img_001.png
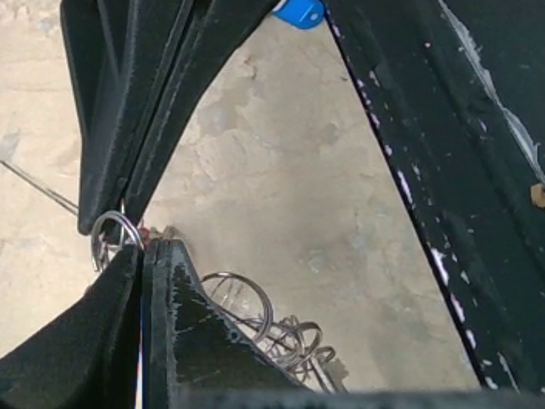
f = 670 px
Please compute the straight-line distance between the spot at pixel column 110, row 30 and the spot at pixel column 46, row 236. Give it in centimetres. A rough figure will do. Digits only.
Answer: 29
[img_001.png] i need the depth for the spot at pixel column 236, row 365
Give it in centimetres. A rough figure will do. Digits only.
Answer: 9
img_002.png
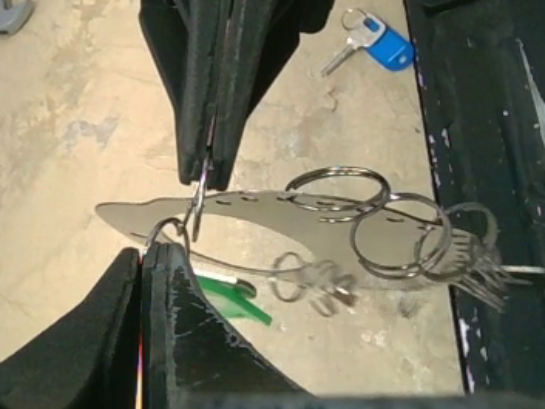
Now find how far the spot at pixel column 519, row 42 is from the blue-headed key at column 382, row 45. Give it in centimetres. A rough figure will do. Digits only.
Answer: 8
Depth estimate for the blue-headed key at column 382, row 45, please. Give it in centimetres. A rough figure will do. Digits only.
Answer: 44
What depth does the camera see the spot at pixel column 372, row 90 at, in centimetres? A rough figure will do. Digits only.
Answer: 44
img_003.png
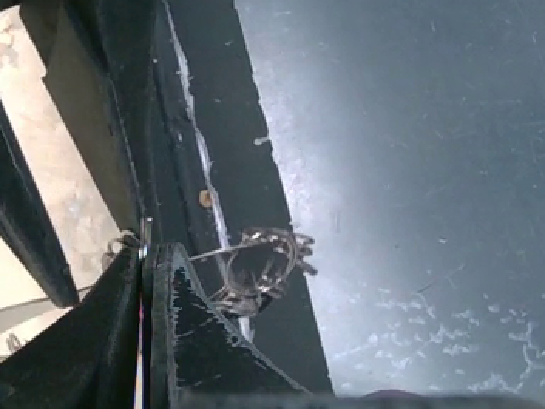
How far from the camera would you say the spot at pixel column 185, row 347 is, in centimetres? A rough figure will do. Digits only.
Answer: 9
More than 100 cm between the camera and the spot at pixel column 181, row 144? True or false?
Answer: False.
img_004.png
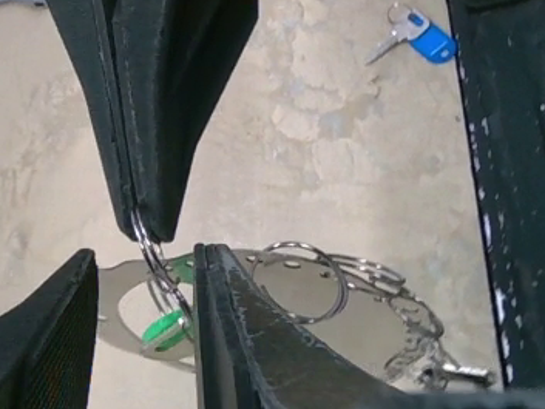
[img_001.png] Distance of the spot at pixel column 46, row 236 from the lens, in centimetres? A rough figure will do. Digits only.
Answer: 43
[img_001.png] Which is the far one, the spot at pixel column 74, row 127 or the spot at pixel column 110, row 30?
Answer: spot at pixel column 74, row 127
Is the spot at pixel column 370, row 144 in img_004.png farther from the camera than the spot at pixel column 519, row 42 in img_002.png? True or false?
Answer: True.
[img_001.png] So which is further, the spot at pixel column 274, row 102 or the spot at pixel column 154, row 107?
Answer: spot at pixel column 274, row 102
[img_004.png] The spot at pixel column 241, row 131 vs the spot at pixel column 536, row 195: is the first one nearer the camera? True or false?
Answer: False.
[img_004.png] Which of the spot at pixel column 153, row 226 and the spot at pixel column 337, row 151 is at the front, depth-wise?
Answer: spot at pixel column 153, row 226
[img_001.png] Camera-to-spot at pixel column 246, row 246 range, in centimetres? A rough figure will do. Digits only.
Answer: 38
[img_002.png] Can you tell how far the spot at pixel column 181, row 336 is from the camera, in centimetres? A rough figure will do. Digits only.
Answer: 10
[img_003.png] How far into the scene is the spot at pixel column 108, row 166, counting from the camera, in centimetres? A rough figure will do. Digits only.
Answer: 16
